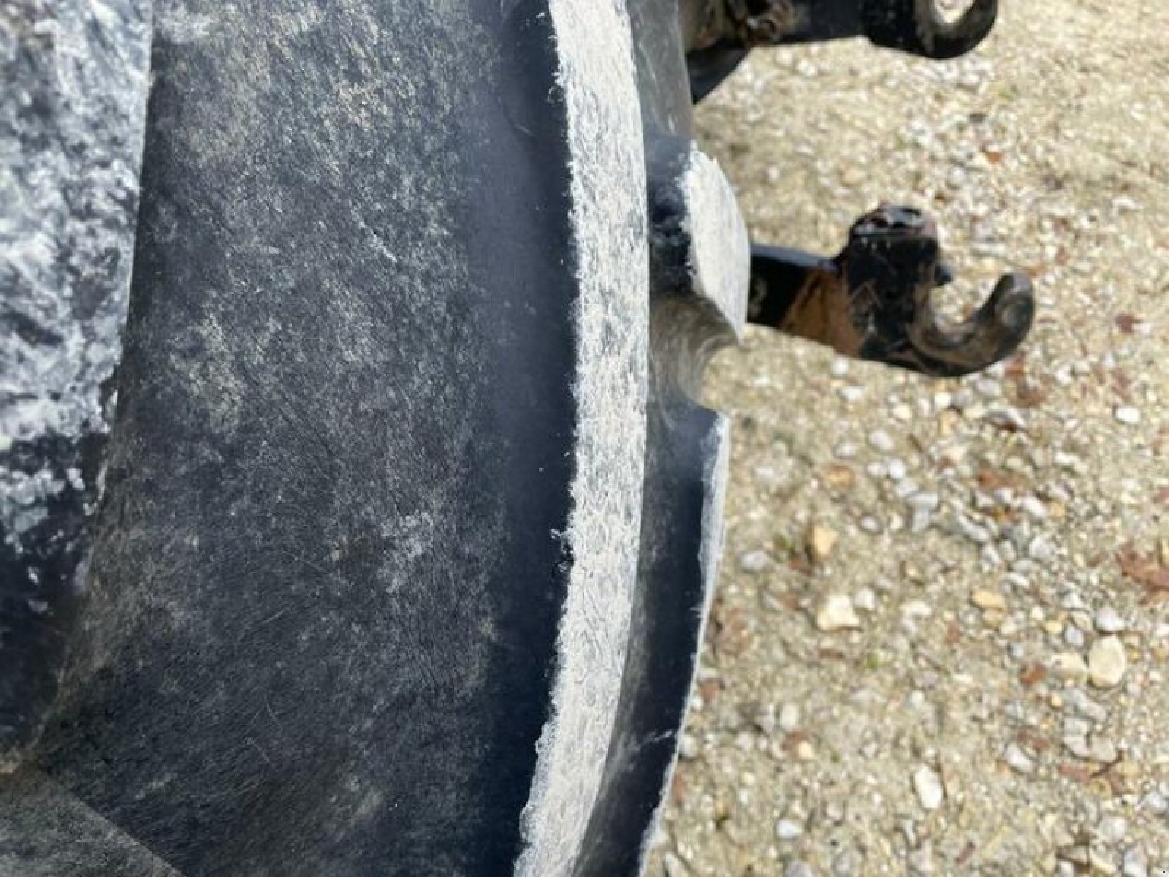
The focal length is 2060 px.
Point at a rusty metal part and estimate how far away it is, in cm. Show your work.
Position in the image: (886, 298)
Opposite edges: (751, 272), (1029, 328)
Apparent size = sqrt((1029 - 751)^2 + (328 - 272)^2) = 284 px
Actual size: about 28.0 cm
Depth = focal length * actual size / apparent size = 2060 * 28.0 / 284 = 203.1 cm
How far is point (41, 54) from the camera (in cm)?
121.1
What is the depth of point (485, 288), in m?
1.342
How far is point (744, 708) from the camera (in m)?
2.245
